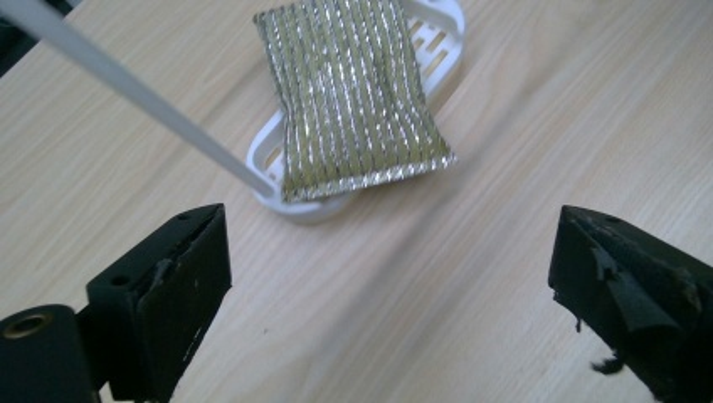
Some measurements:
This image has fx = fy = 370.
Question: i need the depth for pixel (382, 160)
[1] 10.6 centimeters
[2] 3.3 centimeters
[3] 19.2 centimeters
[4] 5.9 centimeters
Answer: [3]

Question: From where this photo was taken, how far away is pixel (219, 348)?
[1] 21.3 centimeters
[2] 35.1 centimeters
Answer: [1]

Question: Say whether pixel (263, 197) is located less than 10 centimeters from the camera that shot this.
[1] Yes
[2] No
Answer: [2]

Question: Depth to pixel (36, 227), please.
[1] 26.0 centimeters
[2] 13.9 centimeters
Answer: [1]

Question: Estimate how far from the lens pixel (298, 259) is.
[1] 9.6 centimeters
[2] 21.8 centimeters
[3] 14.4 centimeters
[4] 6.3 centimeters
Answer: [2]

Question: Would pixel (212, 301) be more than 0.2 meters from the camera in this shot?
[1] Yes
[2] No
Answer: [2]

